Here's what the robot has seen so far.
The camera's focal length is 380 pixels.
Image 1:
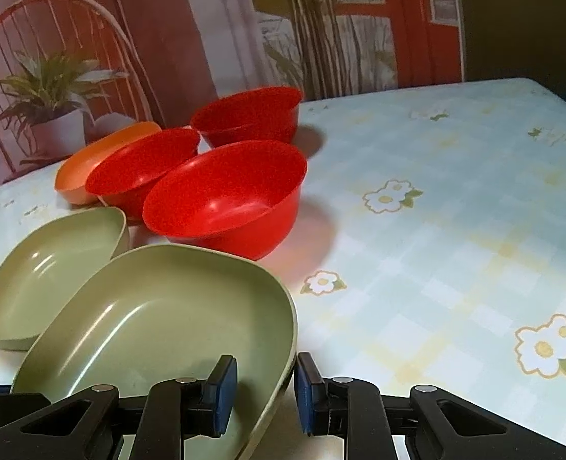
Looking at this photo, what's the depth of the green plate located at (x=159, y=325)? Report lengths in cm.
18.4 cm
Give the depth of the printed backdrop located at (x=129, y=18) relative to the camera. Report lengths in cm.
51.4 cm
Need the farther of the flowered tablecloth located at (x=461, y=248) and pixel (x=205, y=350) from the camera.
the flowered tablecloth located at (x=461, y=248)
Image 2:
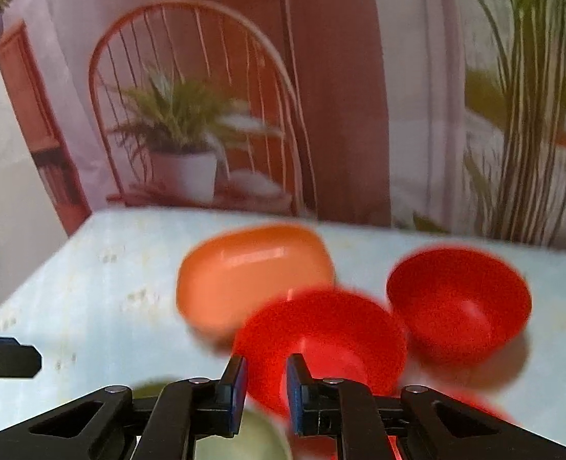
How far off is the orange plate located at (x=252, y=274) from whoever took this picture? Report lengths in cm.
39.0 cm
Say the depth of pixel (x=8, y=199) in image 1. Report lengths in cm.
52.1 cm
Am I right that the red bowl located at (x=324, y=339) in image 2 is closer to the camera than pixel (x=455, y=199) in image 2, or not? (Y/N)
Y
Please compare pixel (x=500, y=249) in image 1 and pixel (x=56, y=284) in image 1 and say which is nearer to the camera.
pixel (x=500, y=249) in image 1
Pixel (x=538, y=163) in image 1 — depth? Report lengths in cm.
28.9 cm
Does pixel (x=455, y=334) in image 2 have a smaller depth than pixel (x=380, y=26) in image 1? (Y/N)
Y
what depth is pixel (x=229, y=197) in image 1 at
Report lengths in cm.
31.2 cm
